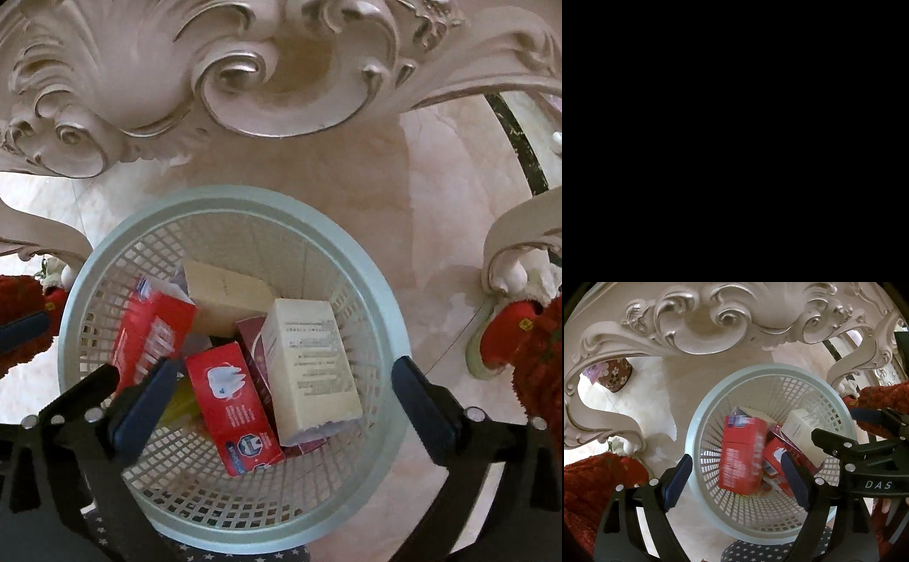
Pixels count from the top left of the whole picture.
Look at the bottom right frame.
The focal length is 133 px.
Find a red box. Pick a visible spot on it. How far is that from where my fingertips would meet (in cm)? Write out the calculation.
Where the fingertips would meet: pixel (736, 456), depth: about 13.1 cm
Red box: pixel (741, 454), depth: about 16.2 cm
Forward = object depth - fingertip depth = 16.2 - 13.1 = 3.1 cm
Right of the fingertips: about 0.6 cm
Down from the fingertips: about 0.6 cm
Distance = sqrt(forward^2 + right^2 + down^2) = sqrt(3.1^2 + 0.6^2 + 0.6^2) = 3.2 cm
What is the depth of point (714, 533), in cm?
30.6
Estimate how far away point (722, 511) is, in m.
0.13
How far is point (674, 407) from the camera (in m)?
0.39
